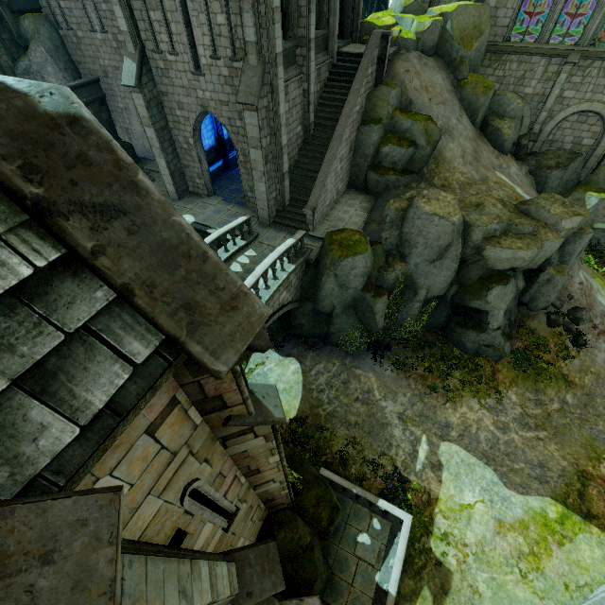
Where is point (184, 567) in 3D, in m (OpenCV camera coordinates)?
(-1.44, 3.25, 3.71)

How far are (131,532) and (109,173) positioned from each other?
3764 millimetres

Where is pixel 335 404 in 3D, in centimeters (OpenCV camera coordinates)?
(174, 543, 1617)

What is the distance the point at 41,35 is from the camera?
18.6m

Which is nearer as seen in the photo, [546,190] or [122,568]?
[122,568]

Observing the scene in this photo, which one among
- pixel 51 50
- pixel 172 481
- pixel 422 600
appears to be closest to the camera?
pixel 172 481

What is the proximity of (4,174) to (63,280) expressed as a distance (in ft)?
2.38

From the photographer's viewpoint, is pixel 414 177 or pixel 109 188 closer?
pixel 109 188

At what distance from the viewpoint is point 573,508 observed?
1284 cm

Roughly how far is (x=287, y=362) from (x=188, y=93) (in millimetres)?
14927

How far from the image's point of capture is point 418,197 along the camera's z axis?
14492mm

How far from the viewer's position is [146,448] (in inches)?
124

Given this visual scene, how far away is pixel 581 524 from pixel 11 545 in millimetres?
18707

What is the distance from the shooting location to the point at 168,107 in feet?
51.9

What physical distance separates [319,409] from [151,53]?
19.1 m

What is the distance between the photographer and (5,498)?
70.7 inches

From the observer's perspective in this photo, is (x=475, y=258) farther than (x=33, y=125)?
Yes

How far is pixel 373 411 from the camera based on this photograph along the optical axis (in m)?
16.0

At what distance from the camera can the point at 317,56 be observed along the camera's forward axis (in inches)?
623

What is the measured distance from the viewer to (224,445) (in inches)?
194

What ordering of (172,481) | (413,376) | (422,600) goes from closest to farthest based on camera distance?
(172,481) < (422,600) < (413,376)

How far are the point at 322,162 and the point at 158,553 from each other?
1595 cm

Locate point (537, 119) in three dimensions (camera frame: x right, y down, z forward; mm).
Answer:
(16162, -12585, 20812)
